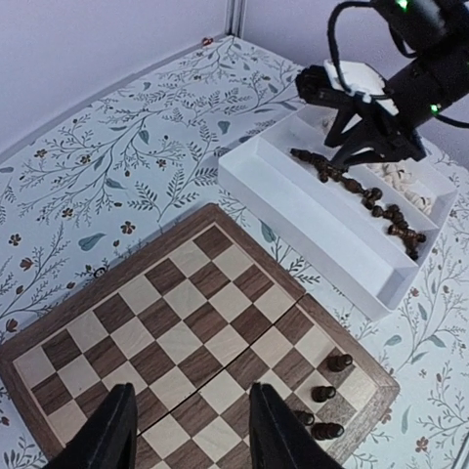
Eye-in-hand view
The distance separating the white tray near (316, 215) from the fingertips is 13.5 inches.
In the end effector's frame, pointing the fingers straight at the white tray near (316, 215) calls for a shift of 5.9 inches right and 2.6 inches down.
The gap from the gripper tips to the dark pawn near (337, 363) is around 8.7 inches.
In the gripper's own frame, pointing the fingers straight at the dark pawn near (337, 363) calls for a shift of 5.0 inches right and 5.2 inches down.
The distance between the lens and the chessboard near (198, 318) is 11.7 inches.
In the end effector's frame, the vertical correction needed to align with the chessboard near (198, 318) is 4.5 inches down.
